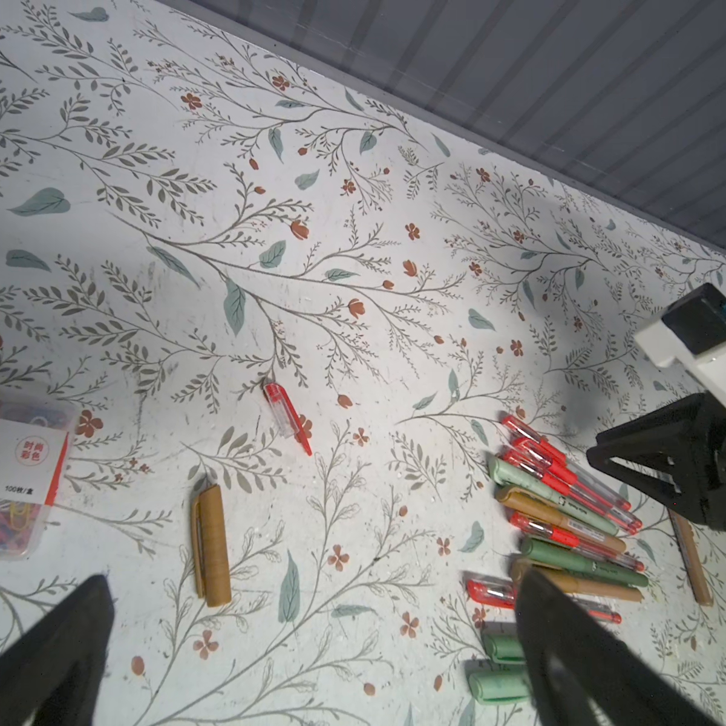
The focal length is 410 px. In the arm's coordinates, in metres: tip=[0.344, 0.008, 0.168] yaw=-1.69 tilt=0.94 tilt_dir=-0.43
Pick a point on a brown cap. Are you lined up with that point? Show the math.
Brown cap: at (213, 547)
Where the gripper would land if it went straight down: (208, 569)
Offset right in the picture: about 0.002 m
Offset up in the picture: about 0.010 m
Picture right, in the arm's axes = (cos(yaw), sin(yaw)) = (cos(-1.69), sin(-1.69)) = (-0.119, -0.993)
Picture up, in the arm's axes = (-sin(yaw), cos(yaw)) = (0.993, -0.119)
Move = offset right * picture right + offset up * picture up = 0.002 * (-0.119, -0.993) + 0.010 * (0.993, -0.119) = (0.010, -0.003) m
Target = tip + move = (0.344, 0.008) + (0.010, -0.003) = (0.354, 0.005) m
Distance to move = sqrt(0.010^2 + (-0.003)^2) = 0.010 m
Lined up (within 0.02 m)? 0.010 < 0.02, so yes
